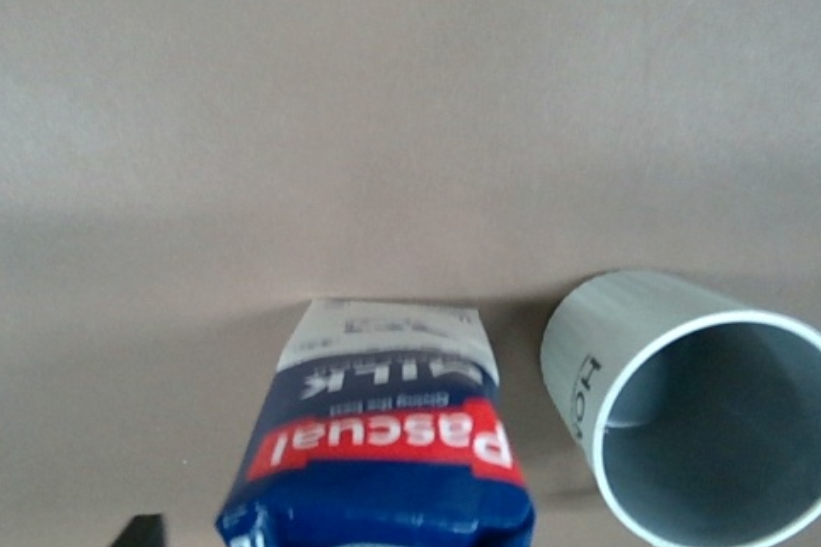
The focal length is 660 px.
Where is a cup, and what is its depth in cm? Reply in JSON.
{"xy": [712, 411], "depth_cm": 27.1}
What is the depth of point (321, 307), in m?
0.28
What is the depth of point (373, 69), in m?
0.27
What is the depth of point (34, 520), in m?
0.33
